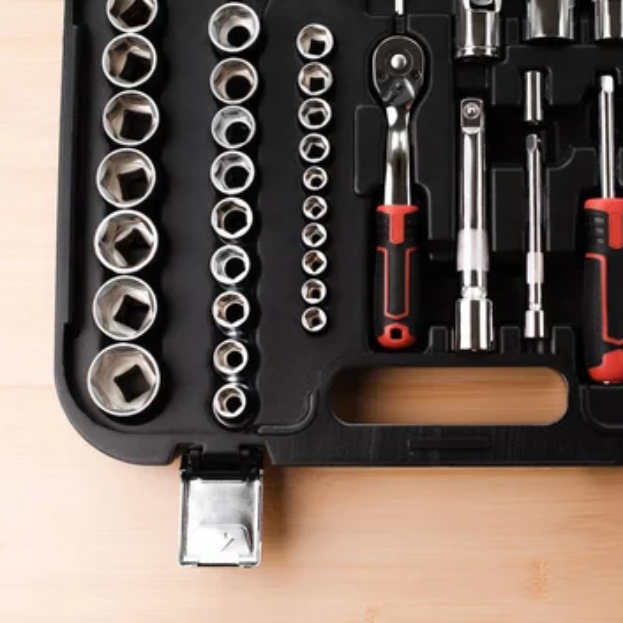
Question: What's the distance to the small chrome socket at (124, 380) from the camera position? Round it.
Answer: about 74 centimetres

Question: Measured side to side, is the small chrome socket at (124, 380) larger than 1.5 centimetres?
Answer: yes

Question: Camera-to-metal latch at (221, 509) range? Round it.
Answer: about 72 centimetres

Question: How broad is the metal latch at (221, 509)? Round it.
Answer: about 4 centimetres

Question: What is the length of the ratchet wrench at (396, 195) at its widest or tallest, whichever is longer? Round it.
Answer: about 14 centimetres

